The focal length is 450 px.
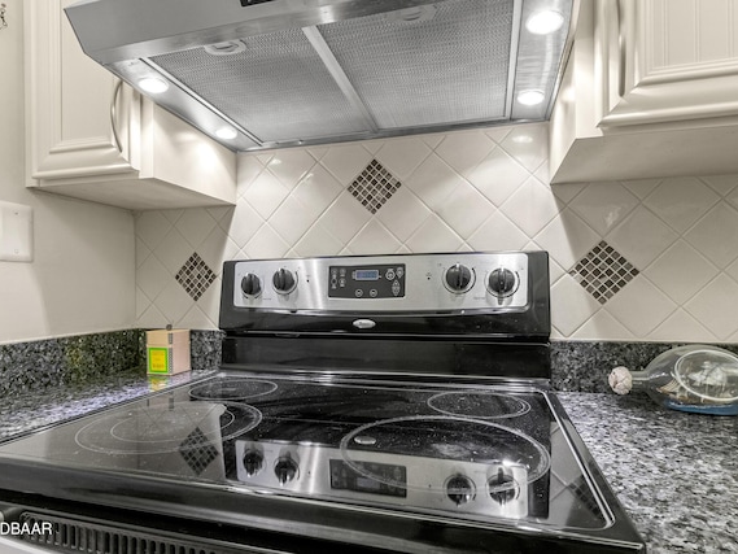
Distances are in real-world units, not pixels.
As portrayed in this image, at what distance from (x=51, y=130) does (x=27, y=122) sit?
8 cm

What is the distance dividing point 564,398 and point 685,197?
1.75 ft

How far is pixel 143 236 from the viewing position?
4.73 ft

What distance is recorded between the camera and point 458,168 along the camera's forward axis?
1185 millimetres

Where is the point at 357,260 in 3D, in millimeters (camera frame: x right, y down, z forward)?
(-31, -43, 1167)

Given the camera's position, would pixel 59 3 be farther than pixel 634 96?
Yes

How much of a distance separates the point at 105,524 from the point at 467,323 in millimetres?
772

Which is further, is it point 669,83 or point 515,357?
point 515,357

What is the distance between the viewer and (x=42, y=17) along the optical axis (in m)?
1.08

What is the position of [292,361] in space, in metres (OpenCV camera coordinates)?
(-0.20, 0.22, 1.19)

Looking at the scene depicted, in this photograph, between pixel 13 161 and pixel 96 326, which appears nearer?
pixel 13 161

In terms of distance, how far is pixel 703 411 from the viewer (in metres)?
0.87

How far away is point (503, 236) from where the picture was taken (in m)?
1.15

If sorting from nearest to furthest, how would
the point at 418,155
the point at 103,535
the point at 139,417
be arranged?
the point at 103,535 < the point at 139,417 < the point at 418,155

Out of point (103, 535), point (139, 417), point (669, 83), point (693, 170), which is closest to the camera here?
point (103, 535)

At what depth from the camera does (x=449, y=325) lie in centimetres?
106

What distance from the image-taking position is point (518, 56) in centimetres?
85

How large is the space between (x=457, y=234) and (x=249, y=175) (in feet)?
2.11

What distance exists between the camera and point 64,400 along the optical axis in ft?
3.26

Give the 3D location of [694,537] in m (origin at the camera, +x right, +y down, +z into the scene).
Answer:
(0.31, 0.24, 0.43)

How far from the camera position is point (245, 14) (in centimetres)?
72

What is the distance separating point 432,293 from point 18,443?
2.70ft

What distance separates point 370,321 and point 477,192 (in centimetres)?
43
